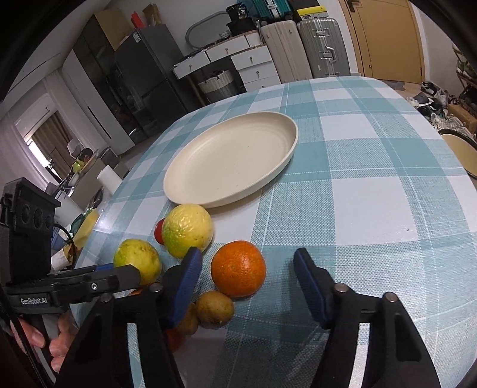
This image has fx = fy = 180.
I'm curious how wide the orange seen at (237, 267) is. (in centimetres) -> About 4.0 centimetres
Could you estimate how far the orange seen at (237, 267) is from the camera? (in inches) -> About 4.8 inches
